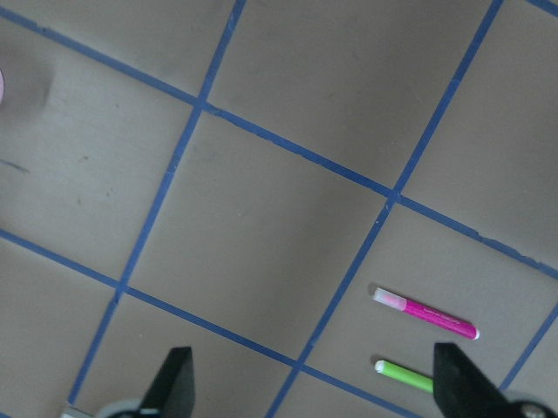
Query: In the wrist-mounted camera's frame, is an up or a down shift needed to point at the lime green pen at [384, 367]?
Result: Down.
